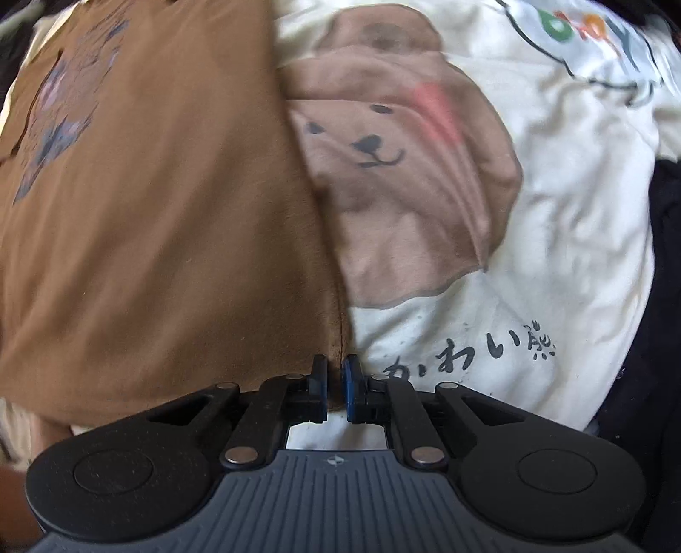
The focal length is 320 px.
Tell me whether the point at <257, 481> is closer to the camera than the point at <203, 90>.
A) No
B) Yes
B)
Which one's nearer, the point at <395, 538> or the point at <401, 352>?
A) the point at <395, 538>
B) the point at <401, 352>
A)
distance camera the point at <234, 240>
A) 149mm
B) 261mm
A)
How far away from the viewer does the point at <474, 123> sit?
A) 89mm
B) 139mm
B)
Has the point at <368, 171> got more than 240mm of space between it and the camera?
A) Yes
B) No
B)
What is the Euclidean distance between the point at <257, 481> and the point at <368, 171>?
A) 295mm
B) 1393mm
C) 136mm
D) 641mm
C)
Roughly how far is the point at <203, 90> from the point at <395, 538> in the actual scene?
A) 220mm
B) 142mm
A)
